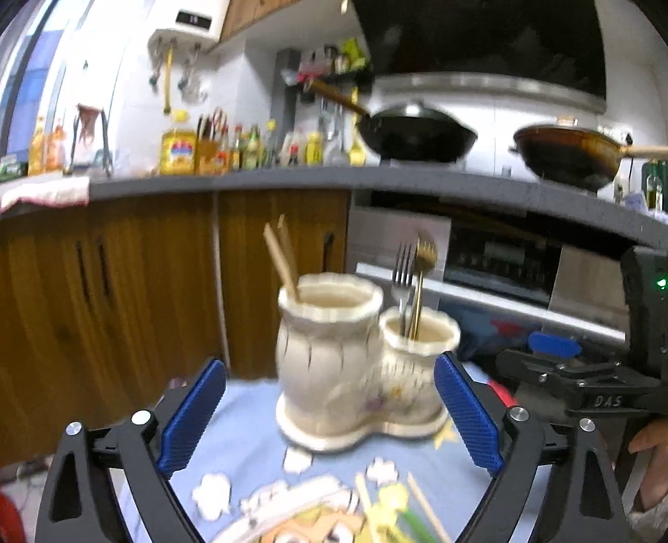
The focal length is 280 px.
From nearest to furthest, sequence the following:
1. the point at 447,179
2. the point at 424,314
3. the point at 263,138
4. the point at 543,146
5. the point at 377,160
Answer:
the point at 424,314, the point at 447,179, the point at 543,146, the point at 377,160, the point at 263,138

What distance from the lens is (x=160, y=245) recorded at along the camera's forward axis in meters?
0.660

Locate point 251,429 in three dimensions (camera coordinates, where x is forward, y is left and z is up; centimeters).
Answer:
(24.2, 8.5, -16.1)

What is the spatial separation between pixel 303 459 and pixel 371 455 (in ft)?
0.217

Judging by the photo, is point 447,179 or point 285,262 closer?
point 285,262

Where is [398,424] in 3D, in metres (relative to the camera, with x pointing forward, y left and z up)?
(0.237, -0.064, -0.150)

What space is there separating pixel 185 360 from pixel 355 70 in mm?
1232

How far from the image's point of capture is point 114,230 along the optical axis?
533 millimetres

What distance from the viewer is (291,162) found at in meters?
1.114

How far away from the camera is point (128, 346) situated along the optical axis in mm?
602

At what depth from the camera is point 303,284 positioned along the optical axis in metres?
0.249

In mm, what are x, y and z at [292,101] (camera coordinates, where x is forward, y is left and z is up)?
(1182, 203, 847)

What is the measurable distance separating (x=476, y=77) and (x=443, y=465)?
3.493ft

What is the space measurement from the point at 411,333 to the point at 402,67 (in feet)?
3.259

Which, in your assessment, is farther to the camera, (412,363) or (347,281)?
(347,281)

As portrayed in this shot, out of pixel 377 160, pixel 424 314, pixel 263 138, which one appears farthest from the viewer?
pixel 263 138

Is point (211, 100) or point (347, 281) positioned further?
point (211, 100)

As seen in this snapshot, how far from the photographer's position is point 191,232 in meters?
0.736

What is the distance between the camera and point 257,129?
3.569 ft

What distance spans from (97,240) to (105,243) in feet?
0.079

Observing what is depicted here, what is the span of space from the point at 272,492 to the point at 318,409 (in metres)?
0.090

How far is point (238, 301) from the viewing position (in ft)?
2.655

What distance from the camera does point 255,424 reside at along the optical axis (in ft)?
0.818
